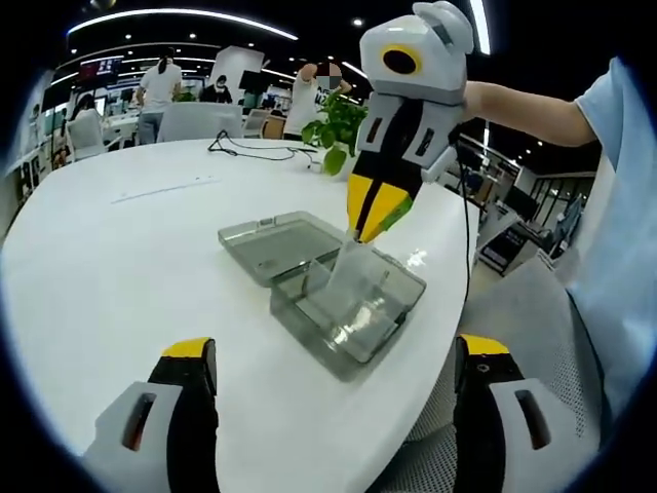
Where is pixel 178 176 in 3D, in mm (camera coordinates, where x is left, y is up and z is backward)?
(389, 173, -419)

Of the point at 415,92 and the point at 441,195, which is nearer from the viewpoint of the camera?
the point at 415,92

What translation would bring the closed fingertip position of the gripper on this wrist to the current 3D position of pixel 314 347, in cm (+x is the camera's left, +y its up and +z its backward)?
(2.2, -4.2, -8.0)

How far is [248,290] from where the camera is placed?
230 mm

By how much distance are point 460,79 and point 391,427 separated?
0.280m

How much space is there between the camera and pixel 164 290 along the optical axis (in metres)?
0.183

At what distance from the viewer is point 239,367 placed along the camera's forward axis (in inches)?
6.05

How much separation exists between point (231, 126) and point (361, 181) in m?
1.146

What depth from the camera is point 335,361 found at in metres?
0.188

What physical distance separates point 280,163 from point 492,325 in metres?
0.743

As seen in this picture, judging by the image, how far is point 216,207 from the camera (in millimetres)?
352

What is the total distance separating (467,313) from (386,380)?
228 mm

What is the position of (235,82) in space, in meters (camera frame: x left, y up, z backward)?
(1.696, 2.805, -2.665)

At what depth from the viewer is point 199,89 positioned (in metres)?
2.902

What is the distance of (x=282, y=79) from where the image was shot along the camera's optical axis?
4018 mm

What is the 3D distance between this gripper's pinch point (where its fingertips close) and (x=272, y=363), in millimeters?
92

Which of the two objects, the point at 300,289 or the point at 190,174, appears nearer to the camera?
the point at 300,289

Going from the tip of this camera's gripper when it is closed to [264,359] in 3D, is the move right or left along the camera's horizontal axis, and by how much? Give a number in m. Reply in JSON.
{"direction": "left", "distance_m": 0.066}

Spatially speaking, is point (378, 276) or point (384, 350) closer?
point (384, 350)

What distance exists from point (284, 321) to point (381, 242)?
269 millimetres

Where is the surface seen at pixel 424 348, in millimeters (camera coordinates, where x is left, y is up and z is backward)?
(-111, -126, -227)

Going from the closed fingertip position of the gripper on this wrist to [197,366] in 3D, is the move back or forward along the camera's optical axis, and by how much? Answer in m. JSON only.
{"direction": "back", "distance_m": 0.049}

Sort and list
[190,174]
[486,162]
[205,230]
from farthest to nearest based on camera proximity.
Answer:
[486,162], [190,174], [205,230]

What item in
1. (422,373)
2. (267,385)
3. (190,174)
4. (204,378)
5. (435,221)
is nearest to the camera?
(204,378)

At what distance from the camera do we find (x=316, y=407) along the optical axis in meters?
0.144

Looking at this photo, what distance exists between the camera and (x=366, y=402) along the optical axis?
0.518 feet

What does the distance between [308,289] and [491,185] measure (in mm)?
5571
